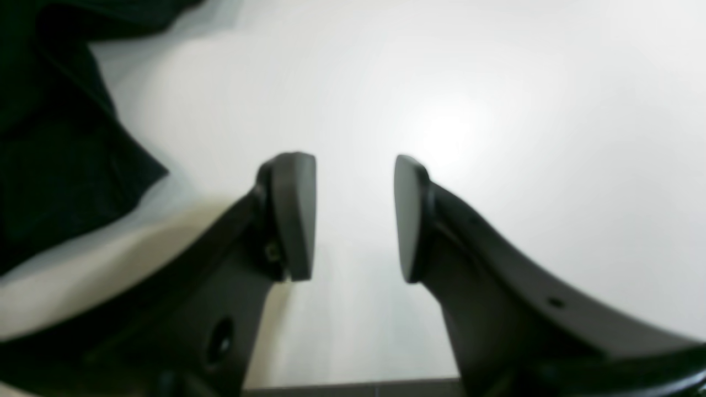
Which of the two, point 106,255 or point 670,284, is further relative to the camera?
point 670,284

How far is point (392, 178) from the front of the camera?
171 millimetres

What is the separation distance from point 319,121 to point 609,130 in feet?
0.67

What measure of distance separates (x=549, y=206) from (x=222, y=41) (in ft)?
0.71

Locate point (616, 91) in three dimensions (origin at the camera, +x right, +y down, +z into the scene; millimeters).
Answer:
(189, -77, 214)

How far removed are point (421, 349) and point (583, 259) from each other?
0.13 meters

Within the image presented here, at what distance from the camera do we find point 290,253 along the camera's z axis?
0.280ft

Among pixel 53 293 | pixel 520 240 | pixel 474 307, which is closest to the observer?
pixel 474 307

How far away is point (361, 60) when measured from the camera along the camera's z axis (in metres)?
0.17

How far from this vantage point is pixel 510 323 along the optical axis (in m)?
0.06

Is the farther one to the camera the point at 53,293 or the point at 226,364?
the point at 53,293

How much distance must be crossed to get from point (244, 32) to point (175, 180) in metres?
0.08

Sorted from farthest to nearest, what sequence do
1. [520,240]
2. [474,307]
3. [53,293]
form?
[520,240], [53,293], [474,307]

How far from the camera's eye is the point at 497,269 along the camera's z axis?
0.200ft

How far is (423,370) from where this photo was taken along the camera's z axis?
0.561 ft

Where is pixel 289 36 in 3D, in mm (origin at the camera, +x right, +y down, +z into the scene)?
(-34, -87, 160)

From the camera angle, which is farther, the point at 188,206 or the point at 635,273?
the point at 635,273

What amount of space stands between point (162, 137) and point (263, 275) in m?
0.10

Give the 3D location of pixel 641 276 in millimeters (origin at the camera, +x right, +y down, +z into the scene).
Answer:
(206, 55, 213)

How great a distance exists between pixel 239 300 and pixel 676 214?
0.31m

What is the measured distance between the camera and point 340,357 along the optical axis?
0.526 feet

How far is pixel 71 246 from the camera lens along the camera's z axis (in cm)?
13.4

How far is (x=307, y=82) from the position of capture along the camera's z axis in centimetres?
16.2
